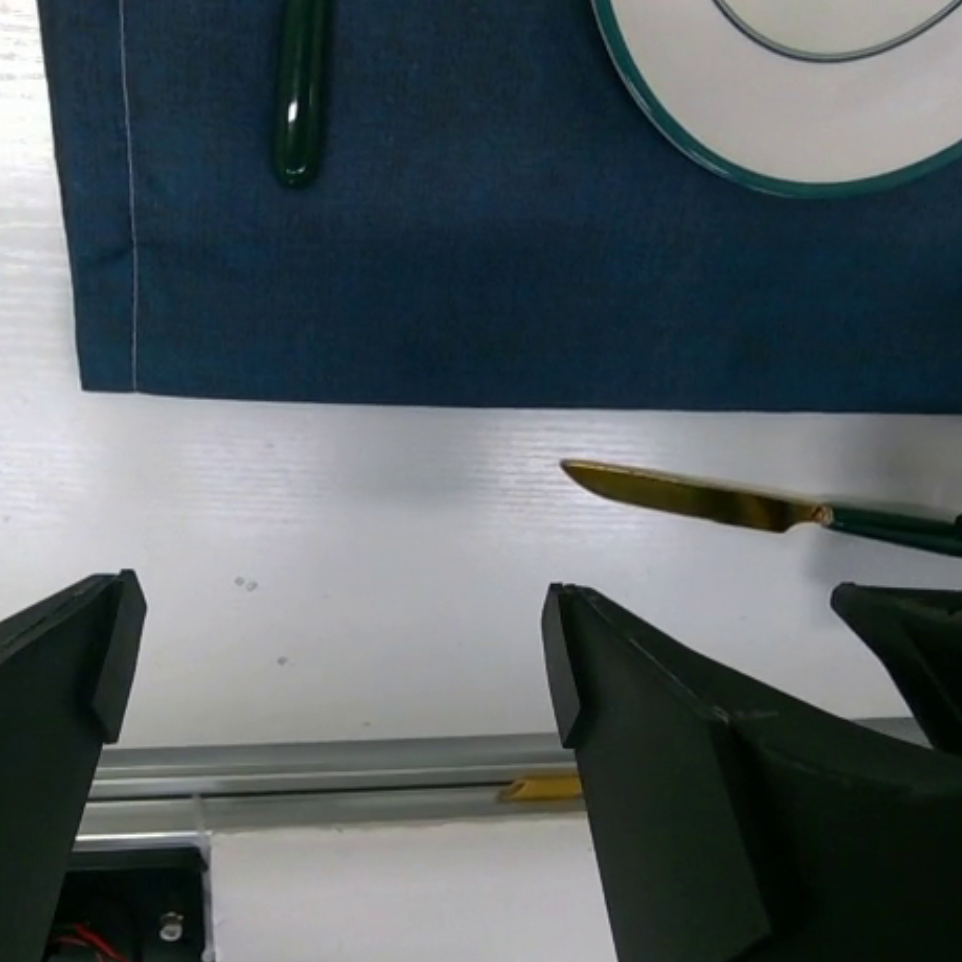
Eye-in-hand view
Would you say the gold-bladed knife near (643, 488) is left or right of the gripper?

Hmm, right.

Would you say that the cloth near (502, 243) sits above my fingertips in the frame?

Yes.

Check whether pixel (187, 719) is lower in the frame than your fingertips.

Yes.

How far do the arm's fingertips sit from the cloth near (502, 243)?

The cloth near (502, 243) is 17.2 centimetres away.

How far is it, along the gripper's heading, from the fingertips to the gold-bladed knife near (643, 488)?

Still 13.2 centimetres.

